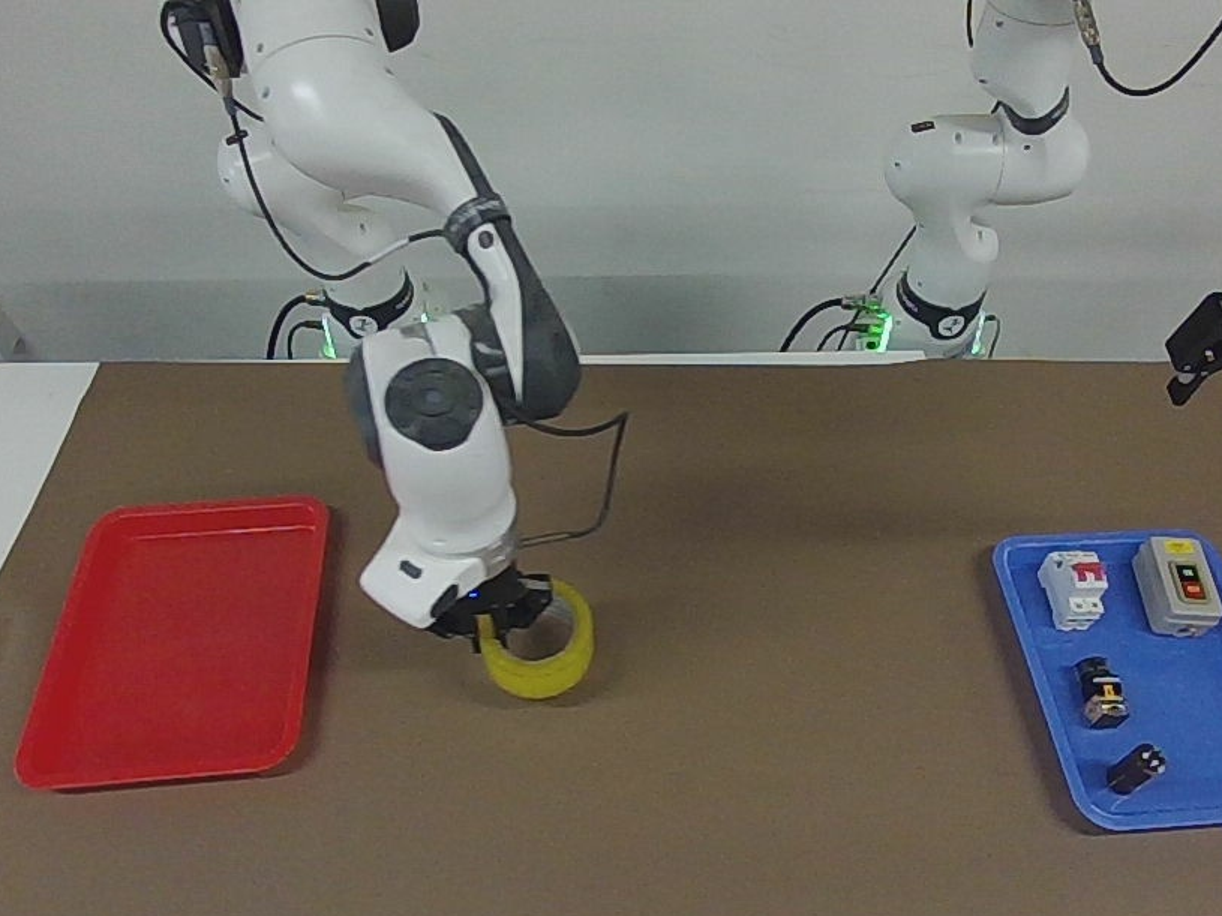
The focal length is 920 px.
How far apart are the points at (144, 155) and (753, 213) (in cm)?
110.7
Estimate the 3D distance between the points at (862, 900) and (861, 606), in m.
0.318
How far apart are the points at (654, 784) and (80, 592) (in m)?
0.650
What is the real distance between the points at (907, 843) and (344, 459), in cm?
78.2
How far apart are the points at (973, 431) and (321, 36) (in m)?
0.847
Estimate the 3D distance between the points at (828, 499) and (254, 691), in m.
0.676
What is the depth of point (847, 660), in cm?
98.7
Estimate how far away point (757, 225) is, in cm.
182.0
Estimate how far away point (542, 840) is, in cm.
86.6
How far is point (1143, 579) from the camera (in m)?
1.034
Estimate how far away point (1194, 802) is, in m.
0.894
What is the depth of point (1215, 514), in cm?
111.0
